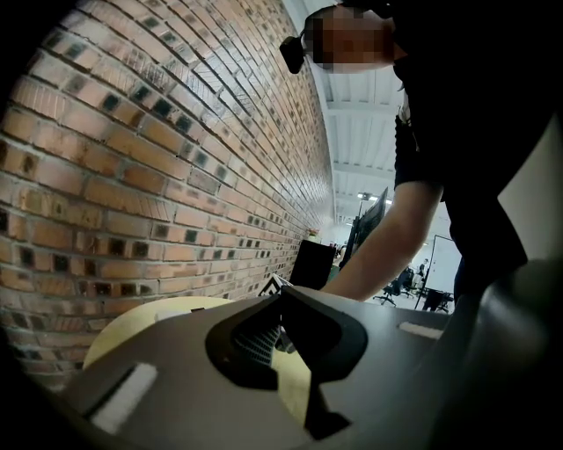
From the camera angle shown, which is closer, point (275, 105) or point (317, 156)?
point (275, 105)

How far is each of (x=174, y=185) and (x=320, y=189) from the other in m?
1.926

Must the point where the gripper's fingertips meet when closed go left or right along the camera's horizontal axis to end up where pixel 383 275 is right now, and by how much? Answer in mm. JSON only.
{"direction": "right", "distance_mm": 188}

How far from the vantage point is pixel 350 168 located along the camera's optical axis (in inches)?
110.44

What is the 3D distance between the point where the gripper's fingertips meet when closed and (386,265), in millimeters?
221

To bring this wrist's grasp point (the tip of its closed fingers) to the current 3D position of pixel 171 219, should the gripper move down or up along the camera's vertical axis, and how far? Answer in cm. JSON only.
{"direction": "up", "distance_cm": 6.4}

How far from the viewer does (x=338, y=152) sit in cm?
255.4

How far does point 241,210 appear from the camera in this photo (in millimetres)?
586

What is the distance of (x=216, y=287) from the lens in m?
0.542

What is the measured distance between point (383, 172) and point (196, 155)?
3.550 meters

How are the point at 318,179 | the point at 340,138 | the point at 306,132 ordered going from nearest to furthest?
the point at 306,132, the point at 318,179, the point at 340,138

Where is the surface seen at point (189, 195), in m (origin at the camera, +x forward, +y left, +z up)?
(0.358, 0.282, 0.085)

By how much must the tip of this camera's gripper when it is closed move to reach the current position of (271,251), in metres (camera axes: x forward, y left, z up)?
(0.859, 0.082, -0.161)

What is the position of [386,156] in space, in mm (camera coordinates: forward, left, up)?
(2057, -2082, 1329)

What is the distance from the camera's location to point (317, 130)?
4.058 ft

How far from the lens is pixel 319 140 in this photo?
4.529 feet

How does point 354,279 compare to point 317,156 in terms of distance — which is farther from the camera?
point 317,156

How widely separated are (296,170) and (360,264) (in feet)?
3.020

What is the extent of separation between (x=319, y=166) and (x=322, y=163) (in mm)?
161

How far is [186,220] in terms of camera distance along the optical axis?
369 mm

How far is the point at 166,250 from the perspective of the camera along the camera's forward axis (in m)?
0.323

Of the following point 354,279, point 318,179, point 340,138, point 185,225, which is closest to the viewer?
point 354,279

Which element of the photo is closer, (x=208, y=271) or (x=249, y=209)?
(x=208, y=271)

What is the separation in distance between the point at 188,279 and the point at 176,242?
0.522 ft

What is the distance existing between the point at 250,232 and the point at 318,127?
1343 millimetres

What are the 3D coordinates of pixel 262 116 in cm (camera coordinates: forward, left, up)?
(52.6, 8.8, 50.5)

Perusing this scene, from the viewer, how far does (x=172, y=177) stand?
0.298m
